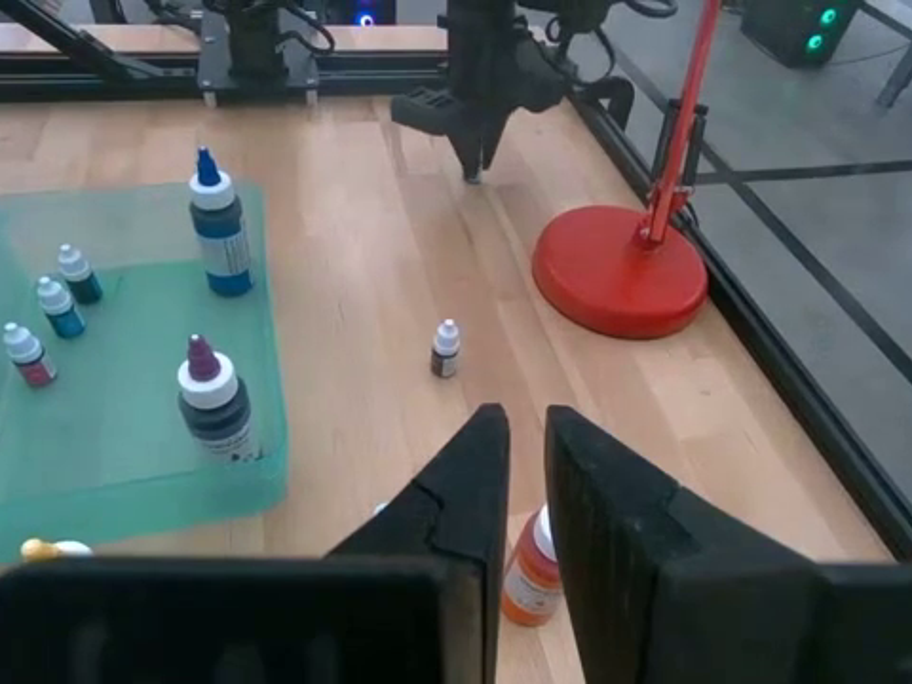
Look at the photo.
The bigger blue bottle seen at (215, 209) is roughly 3.3 centimetres across.
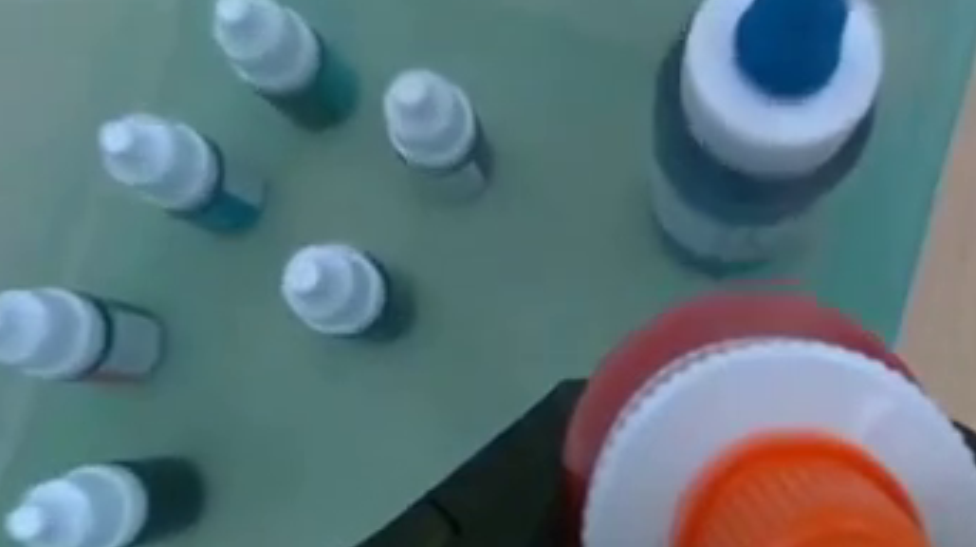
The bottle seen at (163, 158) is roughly 1.7 centimetres across.
